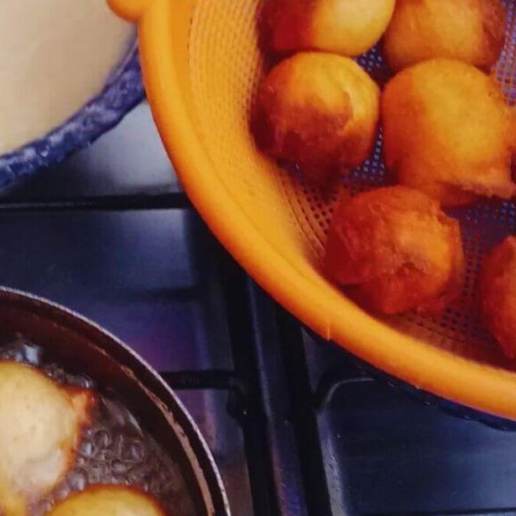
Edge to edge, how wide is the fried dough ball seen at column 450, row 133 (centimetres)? It's about 5.1 cm across.
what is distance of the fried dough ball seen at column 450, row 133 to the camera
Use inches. It's 19.1 in away.
